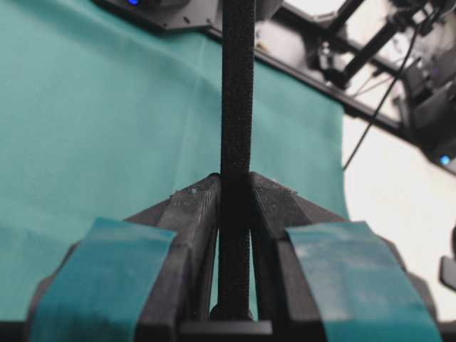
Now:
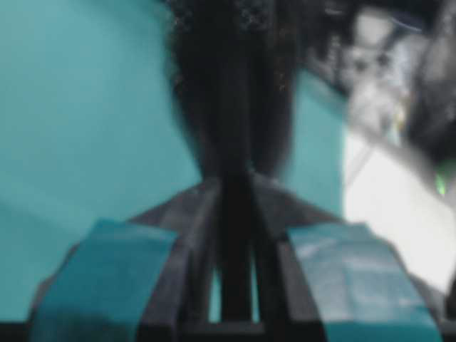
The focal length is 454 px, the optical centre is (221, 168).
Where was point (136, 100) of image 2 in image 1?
[124, 117]
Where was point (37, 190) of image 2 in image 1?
[33, 216]
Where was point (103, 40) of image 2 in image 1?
[87, 62]
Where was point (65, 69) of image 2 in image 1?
[52, 95]
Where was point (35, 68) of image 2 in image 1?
[21, 97]
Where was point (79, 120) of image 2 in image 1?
[69, 143]
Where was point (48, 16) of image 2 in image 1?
[30, 45]
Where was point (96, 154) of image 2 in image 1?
[88, 174]
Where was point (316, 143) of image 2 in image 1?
[311, 137]
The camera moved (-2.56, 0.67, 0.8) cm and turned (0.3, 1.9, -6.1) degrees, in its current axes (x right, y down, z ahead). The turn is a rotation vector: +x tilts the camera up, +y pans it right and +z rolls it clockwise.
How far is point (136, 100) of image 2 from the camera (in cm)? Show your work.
Match in image 1: (124, 117)
Lens distortion: small
With the camera's turn undone = (124, 117) rotated by (-0.3, -1.9, 6.1) degrees = (114, 108)
Parallax in x = 114 - 136 = -22 px
Pixels from centre = 114 - 221 = -107 px
Depth = (focal length * move right - pixels from centre * move ahead) / parallax = (454 * (-2.56) - (-107) * 0.8) / (-22) = (-1162.24 - (-85.6)) / (-22) = -1076.64 / (-22) = 48.9 cm
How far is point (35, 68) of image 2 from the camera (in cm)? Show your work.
Match in image 1: (21, 97)
Lens distortion: small
With the camera's turn undone = (21, 97) rotated by (-0.3, -1.9, 6.1) degrees = (12, 76)
Parallax in x = 12 - 35 = -23 px
Pixels from centre = 12 - 221 = -209 px
Depth = (focal length * move right - pixels from centre * move ahead) / parallax = (454 * (-2.56) - (-209) * 0.8) / (-23) = (-1162.24 - (-167.2)) / (-23) = -995.04 / (-23) = 43.3 cm
